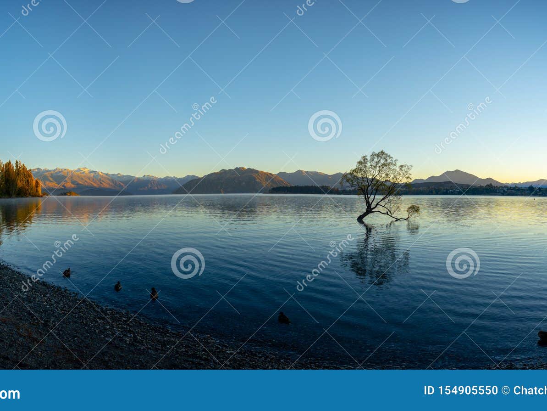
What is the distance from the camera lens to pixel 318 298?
23.5 m

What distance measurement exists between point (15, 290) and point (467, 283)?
1375 inches

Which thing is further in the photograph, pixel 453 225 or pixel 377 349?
pixel 453 225

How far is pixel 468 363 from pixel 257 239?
3494 centimetres

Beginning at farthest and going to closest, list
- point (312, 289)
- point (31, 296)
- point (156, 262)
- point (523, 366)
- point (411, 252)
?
point (411, 252), point (156, 262), point (312, 289), point (31, 296), point (523, 366)

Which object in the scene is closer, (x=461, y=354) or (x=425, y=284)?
(x=461, y=354)

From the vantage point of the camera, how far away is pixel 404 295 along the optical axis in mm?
24482

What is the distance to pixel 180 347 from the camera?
1446cm

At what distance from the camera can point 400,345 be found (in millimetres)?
16625

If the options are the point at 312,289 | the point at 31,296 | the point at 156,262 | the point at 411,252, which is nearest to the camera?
the point at 31,296

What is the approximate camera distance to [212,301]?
72.2 ft

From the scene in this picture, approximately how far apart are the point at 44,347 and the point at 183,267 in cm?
1857

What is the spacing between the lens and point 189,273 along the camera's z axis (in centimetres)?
2890

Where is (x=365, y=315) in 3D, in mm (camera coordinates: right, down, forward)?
(5801, 7049, 20419)

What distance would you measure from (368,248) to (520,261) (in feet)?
54.7

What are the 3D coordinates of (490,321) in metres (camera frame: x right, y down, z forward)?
(13.36, 7.15, 20.17)

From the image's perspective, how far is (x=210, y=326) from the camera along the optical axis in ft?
58.8

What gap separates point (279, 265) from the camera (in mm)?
33017

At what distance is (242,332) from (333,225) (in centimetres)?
5712

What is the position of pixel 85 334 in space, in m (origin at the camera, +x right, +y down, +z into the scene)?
(-9.03, 6.15, 14.53)

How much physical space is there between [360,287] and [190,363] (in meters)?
17.0

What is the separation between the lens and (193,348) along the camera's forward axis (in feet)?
47.8

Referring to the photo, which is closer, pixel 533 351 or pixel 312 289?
pixel 533 351
